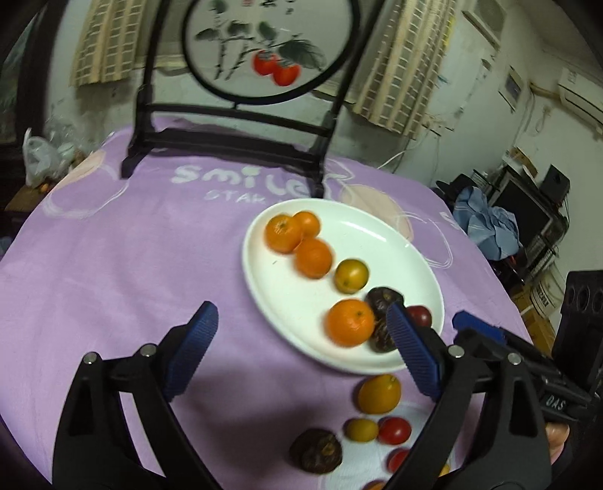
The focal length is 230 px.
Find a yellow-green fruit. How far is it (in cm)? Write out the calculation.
Location: (351, 276)
Edges: (337, 289), (363, 263)
Apparent span = sqrt((363 - 337)**2 + (289 - 263)**2) = 37 px
Actual span ~ 4.1 cm
Depth = focal length * actual span / apparent span = 230 * 4.1 / 37 = 25.5 cm
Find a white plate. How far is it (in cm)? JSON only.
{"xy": [396, 241], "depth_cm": 33.7}
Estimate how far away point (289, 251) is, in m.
0.265
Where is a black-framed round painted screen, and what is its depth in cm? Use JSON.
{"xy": [264, 49], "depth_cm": 26.3}
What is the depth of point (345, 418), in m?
0.152
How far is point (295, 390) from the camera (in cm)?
16.3
